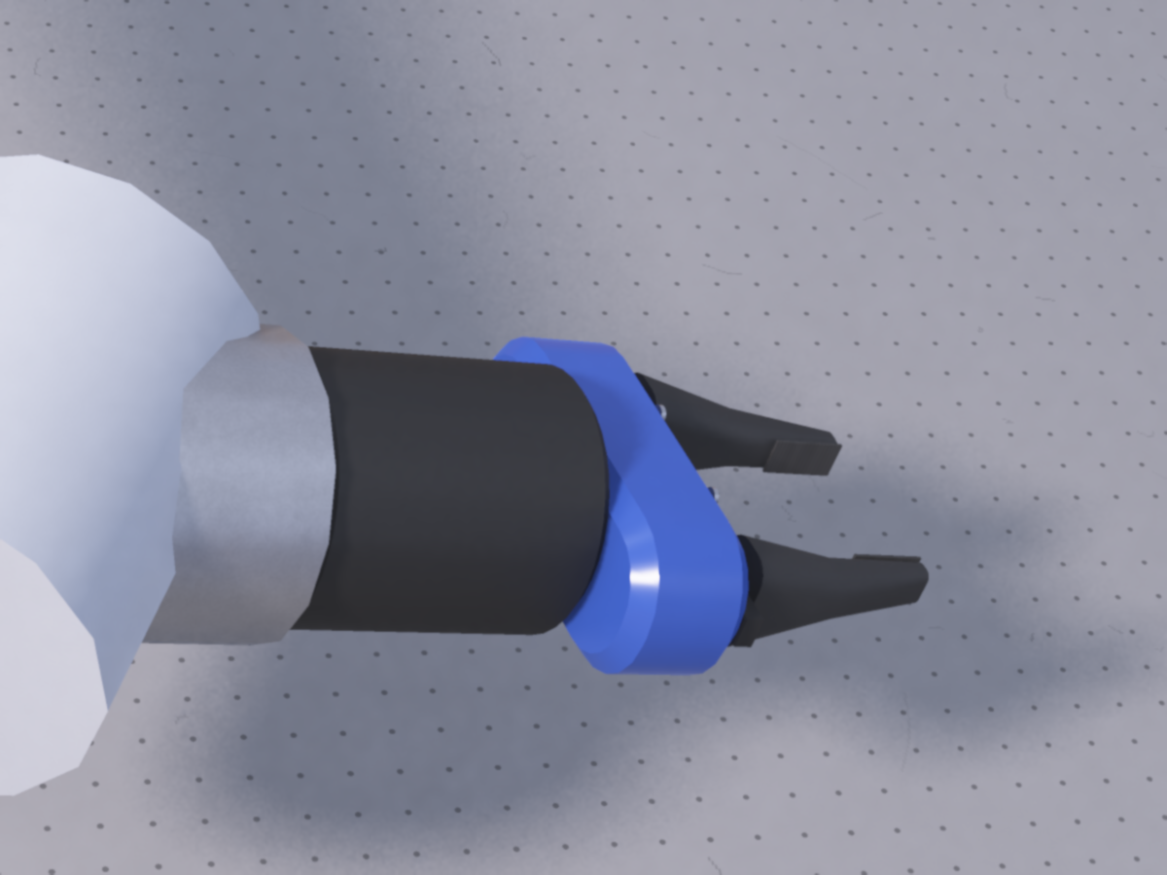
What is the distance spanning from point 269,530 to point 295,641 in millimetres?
215

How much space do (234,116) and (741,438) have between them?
312 mm

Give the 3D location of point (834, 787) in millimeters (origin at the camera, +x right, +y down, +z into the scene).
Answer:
(74, 104, 896)

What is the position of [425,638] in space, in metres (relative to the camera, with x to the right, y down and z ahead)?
(-0.047, 0.060, 0.904)

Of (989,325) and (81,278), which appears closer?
(81,278)

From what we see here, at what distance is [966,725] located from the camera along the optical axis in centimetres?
92.3

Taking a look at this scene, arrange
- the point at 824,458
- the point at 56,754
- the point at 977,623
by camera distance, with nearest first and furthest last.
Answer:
the point at 56,754 → the point at 824,458 → the point at 977,623

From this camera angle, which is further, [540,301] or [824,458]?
[540,301]

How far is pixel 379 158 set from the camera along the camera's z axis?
3.451ft

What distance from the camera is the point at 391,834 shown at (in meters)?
0.852

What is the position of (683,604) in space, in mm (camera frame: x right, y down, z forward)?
(24, 40, 726)

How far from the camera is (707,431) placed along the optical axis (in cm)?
80.4

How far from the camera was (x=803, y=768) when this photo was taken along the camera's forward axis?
89.9 cm

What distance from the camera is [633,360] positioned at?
1.007m

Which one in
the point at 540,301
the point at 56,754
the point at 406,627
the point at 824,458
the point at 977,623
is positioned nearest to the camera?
the point at 56,754

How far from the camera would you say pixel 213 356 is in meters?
0.689

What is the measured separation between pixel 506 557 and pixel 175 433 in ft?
0.303

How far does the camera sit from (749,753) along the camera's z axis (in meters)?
0.898

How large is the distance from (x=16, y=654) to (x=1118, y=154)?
0.612 metres

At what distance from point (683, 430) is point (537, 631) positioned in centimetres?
8.1

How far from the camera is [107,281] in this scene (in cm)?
67.1

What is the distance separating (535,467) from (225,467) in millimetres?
82
